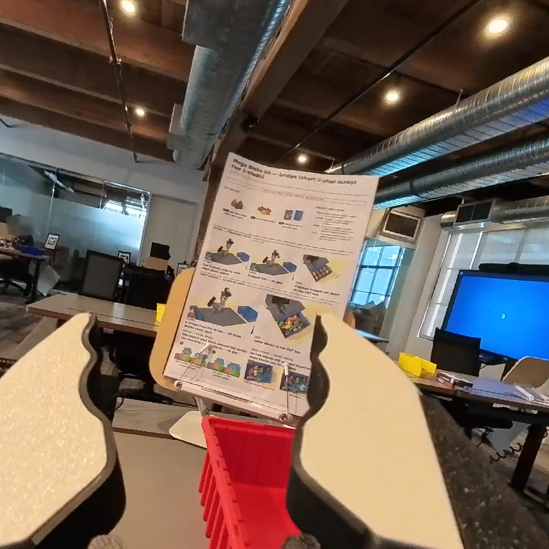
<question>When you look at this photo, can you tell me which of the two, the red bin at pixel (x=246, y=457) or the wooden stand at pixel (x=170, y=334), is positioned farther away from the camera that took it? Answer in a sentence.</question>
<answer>In terms of distance to the camera, between the red bin at pixel (x=246, y=457) and the wooden stand at pixel (x=170, y=334) the larger belongs to the wooden stand.</answer>
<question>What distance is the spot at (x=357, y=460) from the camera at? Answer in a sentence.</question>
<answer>The depth at the spot at (x=357, y=460) is 72 millimeters.</answer>
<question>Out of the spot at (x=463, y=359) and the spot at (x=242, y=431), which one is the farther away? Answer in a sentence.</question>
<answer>Of the spot at (x=463, y=359) and the spot at (x=242, y=431), the one sitting further away is the spot at (x=463, y=359).</answer>
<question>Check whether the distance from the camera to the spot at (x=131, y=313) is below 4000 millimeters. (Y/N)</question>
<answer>Y</answer>
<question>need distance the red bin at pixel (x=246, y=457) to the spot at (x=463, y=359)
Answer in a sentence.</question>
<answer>As the crow flies, the red bin at pixel (x=246, y=457) to the spot at (x=463, y=359) is 3213 millimeters.</answer>
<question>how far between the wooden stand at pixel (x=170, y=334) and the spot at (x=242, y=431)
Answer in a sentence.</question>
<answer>A string stretched from the wooden stand at pixel (x=170, y=334) to the spot at (x=242, y=431) would measure 229 millimeters.</answer>
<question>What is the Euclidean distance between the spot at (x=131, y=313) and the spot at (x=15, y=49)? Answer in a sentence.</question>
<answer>The straight-line distance between the spot at (x=131, y=313) and the spot at (x=15, y=49) is 4466 millimeters.</answer>
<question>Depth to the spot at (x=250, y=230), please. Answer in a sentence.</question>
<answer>The distance from the camera to the spot at (x=250, y=230) comes out to 736 millimeters.</answer>
